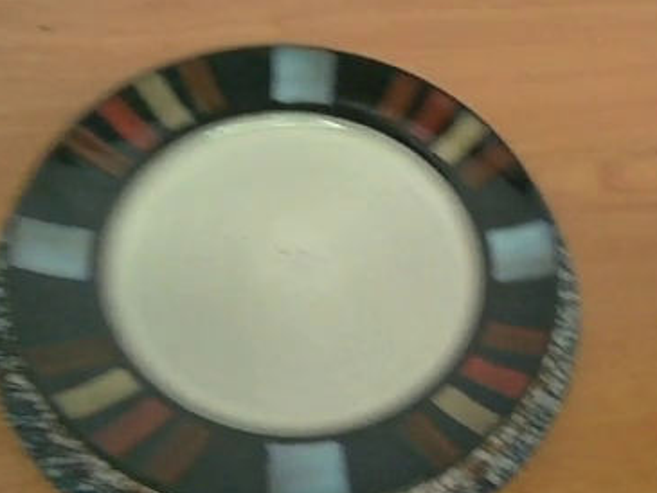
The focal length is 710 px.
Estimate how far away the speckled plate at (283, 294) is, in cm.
30.3
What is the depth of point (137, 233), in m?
0.29
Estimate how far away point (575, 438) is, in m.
0.34
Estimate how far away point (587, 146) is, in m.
0.43
